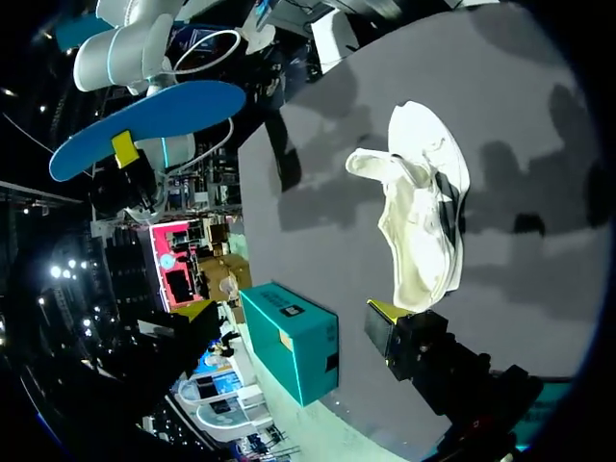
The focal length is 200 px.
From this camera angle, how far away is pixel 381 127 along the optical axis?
314mm

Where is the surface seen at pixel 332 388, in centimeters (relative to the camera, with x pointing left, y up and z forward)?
(-9.9, -50.1, 49.8)

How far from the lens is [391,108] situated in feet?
0.940

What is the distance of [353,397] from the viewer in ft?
1.484

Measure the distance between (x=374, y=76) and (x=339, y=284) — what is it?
46.4 cm

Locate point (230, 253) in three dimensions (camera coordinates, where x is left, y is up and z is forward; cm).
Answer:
(154.7, -50.6, 426.4)

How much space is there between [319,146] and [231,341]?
588.6 centimetres

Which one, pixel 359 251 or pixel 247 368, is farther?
pixel 247 368

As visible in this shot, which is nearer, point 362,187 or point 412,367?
point 412,367

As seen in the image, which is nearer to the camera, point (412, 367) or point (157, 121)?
point (412, 367)

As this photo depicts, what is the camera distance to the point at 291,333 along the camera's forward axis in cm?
42.3

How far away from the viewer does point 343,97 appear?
36.9 centimetres

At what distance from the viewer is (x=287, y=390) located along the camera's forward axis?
51.2 cm

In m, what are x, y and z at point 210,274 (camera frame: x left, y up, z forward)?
(1.452, -0.708, 2.981)

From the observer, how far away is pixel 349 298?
1.456 ft

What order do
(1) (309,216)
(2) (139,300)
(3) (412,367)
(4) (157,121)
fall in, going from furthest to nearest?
(2) (139,300) → (1) (309,216) → (4) (157,121) → (3) (412,367)

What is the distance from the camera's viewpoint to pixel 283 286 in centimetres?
71.6

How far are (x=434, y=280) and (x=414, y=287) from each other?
2.9cm

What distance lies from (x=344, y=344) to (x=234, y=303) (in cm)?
301.0

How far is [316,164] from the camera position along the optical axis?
48.0cm

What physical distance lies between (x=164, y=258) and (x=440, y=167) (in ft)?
21.355

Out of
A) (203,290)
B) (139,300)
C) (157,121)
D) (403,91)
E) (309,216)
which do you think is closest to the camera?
(157,121)

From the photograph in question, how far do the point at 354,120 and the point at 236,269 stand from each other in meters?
3.131
